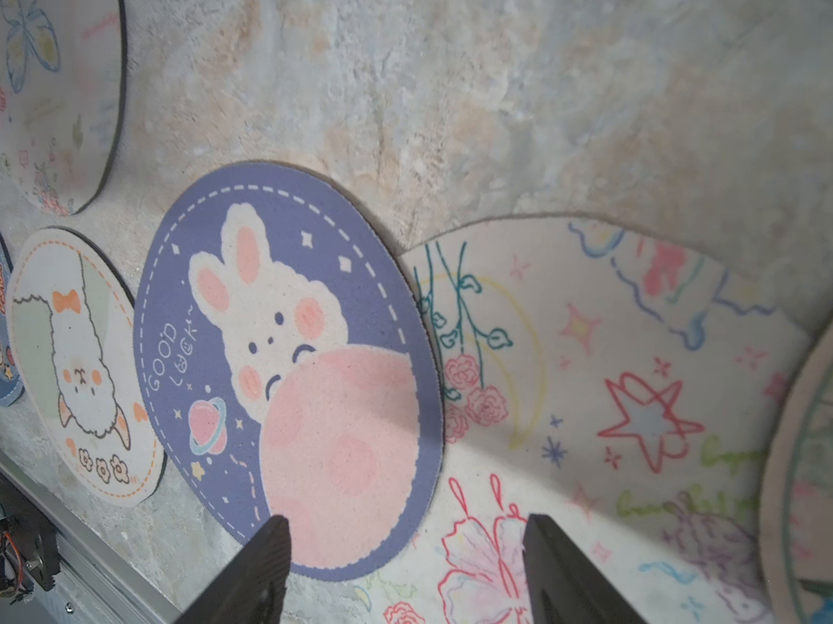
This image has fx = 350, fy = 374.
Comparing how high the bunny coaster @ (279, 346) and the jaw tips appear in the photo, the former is higher.
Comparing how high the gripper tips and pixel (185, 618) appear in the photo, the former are higher.
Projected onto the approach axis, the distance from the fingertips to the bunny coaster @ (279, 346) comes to 7.1 centimetres.
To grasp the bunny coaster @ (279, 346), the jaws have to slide left.
